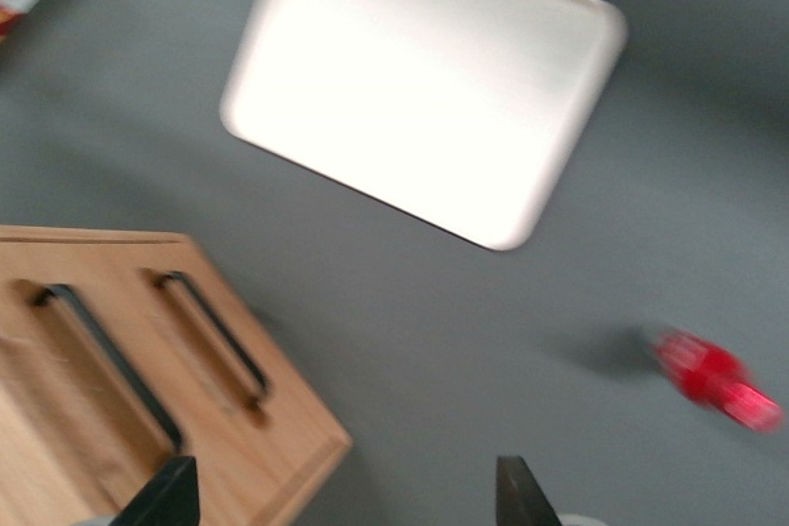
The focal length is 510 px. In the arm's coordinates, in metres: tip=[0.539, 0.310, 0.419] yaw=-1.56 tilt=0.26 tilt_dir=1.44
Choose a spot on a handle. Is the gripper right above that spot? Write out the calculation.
Handle: at (55, 290)
Going straight down, the gripper lands at: (463, 302)
Gap right in the picture ≈ -0.286 m
Gap up in the picture ≈ 0.037 m
Picture right, in the arm's axes = (cos(yaw), sin(yaw)) = (cos(-1.56), sin(-1.56)) = (0.011, -1.000)
Picture up, in the arm's axes = (-sin(yaw), cos(yaw)) = (1.000, 0.011)
Move = gap right × picture right + gap up × picture up = -0.286 × (0.011, -1.000) + 0.037 × (1.000, 0.011) = (0.034, 0.286) m
New position = tip + move = (0.539, 0.310) + (0.034, 0.286) = (0.573, 0.596) m
Distance to move = √(0.034² + 0.286²) = 0.288 m
Lined up (within 0.02 m)? 0.288 ≥ 0.02, so no
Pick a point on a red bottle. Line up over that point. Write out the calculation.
Red bottle: at (705, 372)
Going straight down, the gripper lands at: (463, 302)
Gap right in the picture ≈ 0.208 m
Gap up in the picture ≈ -0.044 m
Picture right, in the arm's axes = (cos(yaw), sin(yaw)) = (cos(-1.56), sin(-1.56)) = (0.011, -1.000)
Picture up, in the arm's axes = (-sin(yaw), cos(yaw)) = (1.000, 0.011)
Move = gap right × picture right + gap up × picture up = 0.208 × (0.011, -1.000) + (-0.044) × (1.000, 0.011) = (-0.042, -0.208) m
New position = tip + move = (0.539, 0.310) + (-0.042, -0.208) = (0.497, 0.102) m
Distance to move = √((-0.042)² + (-0.208)²) = 0.212 m
Lined up already (within 0.02 m)? 0.212 ≥ 0.02, so no
